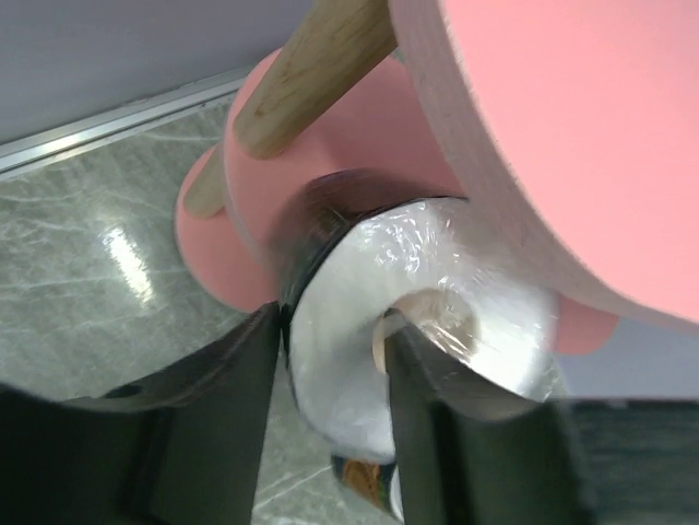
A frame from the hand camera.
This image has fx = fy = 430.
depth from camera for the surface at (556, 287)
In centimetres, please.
It's about 11.6 cm away.
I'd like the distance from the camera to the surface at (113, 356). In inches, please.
Its depth is about 14.3 in.
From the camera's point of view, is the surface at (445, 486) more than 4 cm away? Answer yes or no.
Yes
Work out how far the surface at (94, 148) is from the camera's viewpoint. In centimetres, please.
37.4 cm from the camera.
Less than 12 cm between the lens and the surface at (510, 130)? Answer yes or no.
Yes
